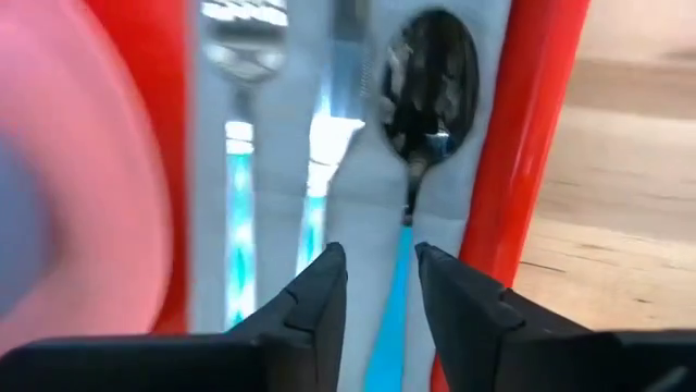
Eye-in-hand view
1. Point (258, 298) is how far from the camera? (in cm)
Maybe 16.7 cm.
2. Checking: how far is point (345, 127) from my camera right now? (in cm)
That's 13.8 cm.
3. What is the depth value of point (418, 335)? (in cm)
The depth is 15.6 cm.
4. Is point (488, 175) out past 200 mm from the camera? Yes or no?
no
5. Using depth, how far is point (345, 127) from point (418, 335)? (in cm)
My estimate is 9.5 cm.
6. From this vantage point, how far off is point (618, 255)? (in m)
It's roughly 0.140 m from the lens.
